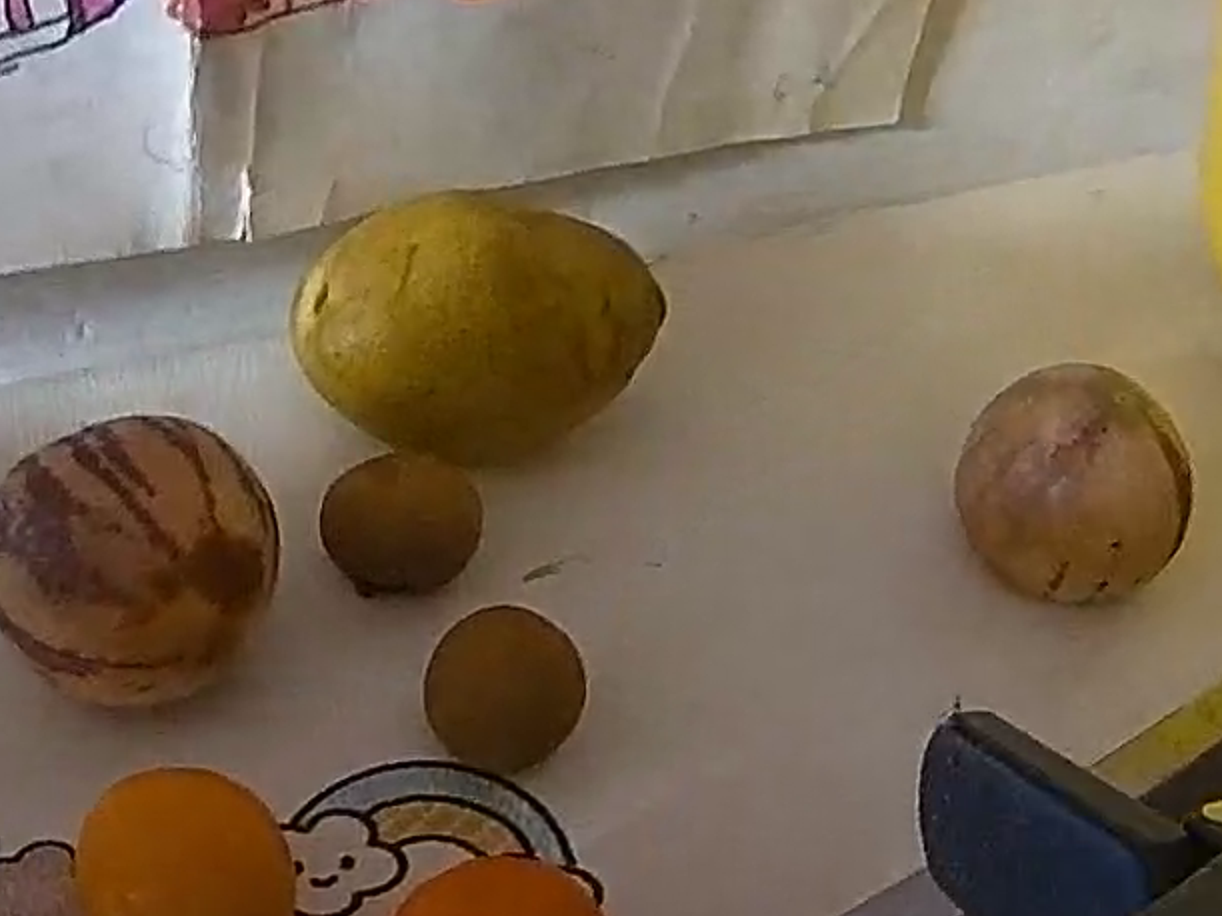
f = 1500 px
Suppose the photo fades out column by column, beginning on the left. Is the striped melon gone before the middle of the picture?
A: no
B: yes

B: yes

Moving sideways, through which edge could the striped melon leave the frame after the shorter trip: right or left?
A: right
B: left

B: left

